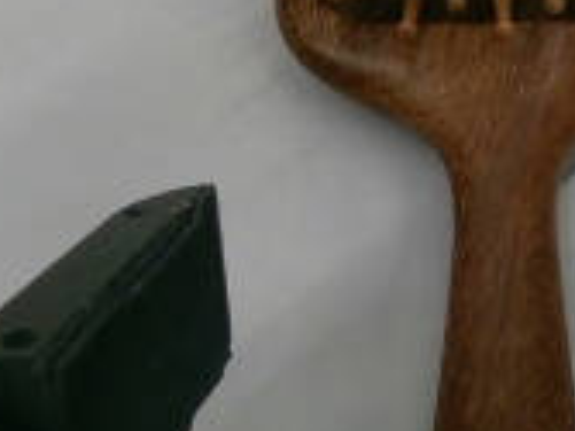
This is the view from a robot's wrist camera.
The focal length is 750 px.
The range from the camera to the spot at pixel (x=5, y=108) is 16.1 cm.
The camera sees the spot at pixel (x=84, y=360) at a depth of 6.9 cm.
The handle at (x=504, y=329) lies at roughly 11.4 cm from the camera.
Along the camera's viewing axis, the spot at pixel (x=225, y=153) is 14.9 cm out.
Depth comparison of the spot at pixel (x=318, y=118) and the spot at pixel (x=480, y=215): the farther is the spot at pixel (x=318, y=118).
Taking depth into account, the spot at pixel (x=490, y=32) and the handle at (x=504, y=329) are 5.1 cm apart.
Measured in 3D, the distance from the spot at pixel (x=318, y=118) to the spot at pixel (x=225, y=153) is 1.9 cm.
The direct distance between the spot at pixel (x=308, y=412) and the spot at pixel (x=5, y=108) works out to 8.4 cm.
